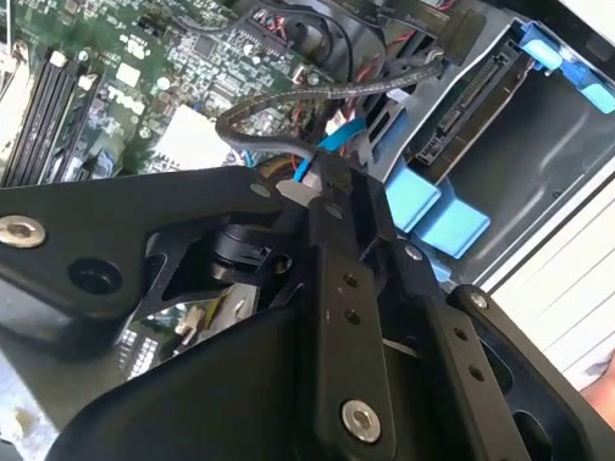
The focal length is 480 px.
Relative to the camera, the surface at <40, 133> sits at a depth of 33.6 cm.
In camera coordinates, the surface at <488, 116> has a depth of 19.7 cm.
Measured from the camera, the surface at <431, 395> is 8.3 cm away.
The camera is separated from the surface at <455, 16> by 12.7 cm.
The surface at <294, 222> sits 11.5 cm from the camera.
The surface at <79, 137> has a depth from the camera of 35.0 cm.
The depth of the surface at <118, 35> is 31.2 cm.
